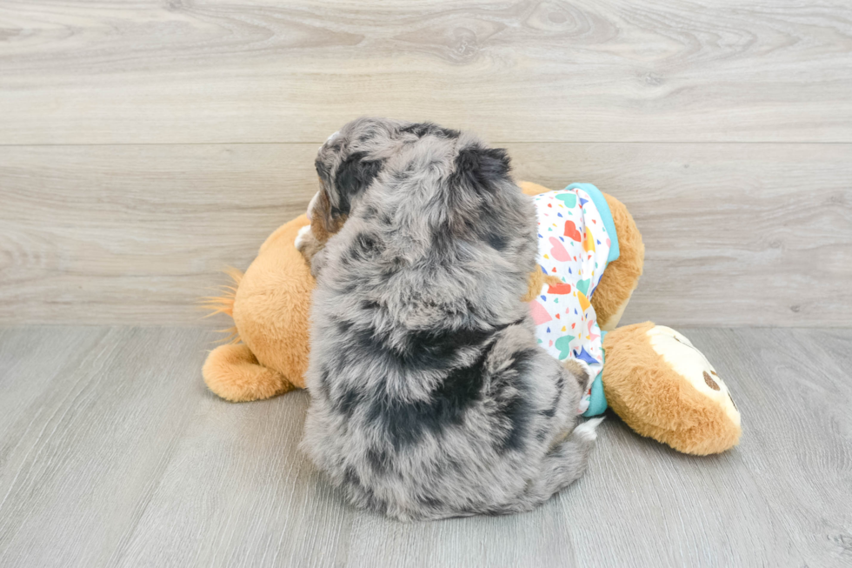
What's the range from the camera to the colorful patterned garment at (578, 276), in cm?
54.7
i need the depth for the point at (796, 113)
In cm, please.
60.6
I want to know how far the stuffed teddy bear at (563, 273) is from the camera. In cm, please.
53.3
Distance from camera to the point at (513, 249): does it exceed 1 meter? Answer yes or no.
No
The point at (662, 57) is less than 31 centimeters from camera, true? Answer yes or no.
No
